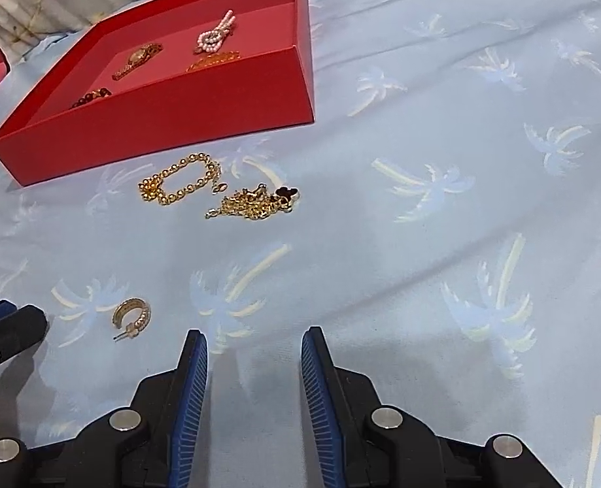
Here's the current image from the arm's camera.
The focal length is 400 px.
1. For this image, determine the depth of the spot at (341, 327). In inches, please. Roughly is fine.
6
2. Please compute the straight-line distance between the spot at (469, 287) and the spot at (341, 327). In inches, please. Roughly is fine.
2
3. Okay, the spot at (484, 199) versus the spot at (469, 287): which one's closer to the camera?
spot at (469, 287)
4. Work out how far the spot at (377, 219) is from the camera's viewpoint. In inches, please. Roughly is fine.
7
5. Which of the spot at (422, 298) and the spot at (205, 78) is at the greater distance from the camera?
spot at (205, 78)
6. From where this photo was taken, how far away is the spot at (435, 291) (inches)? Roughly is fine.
6
